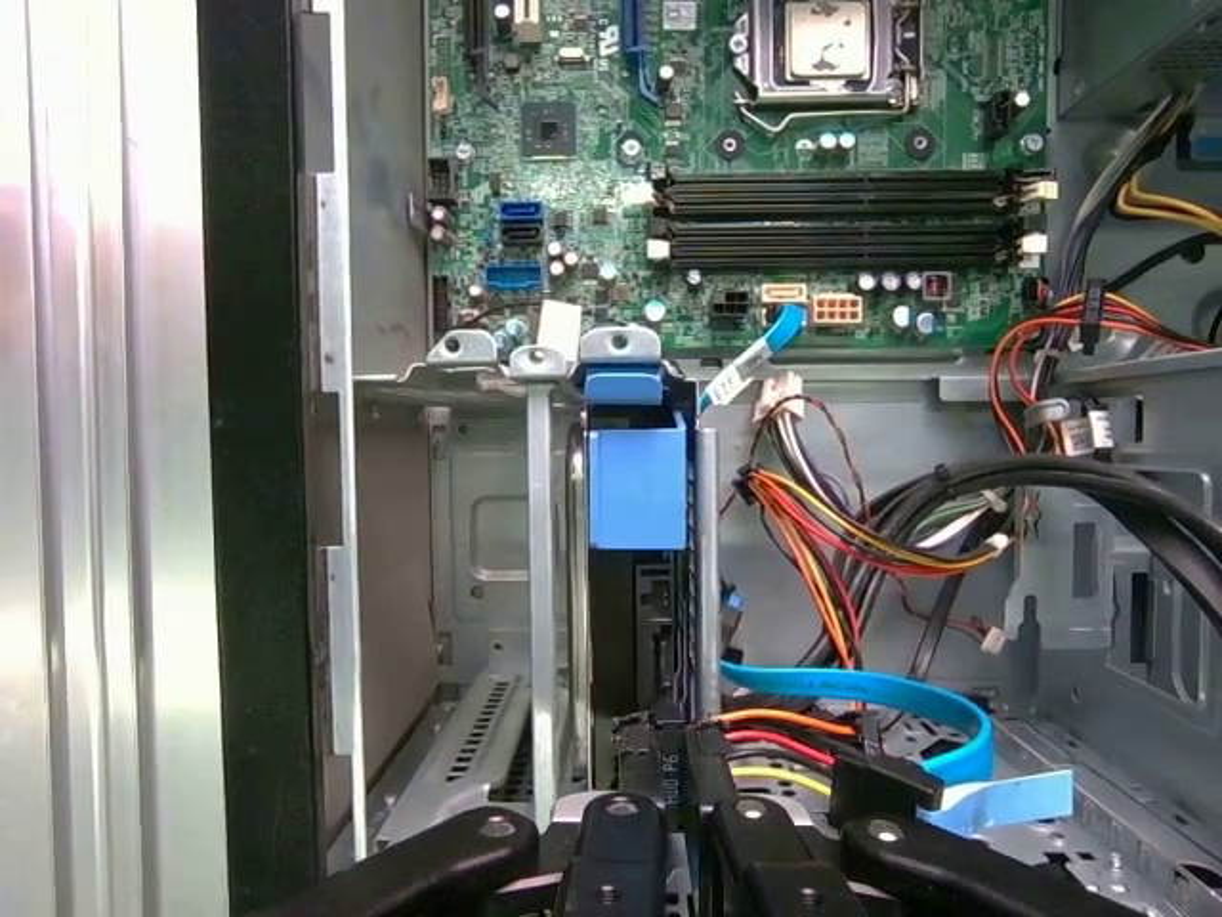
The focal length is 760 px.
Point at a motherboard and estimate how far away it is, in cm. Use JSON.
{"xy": [680, 167], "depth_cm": 30.2}
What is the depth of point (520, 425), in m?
0.323
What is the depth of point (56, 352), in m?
0.331
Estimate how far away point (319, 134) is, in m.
0.154
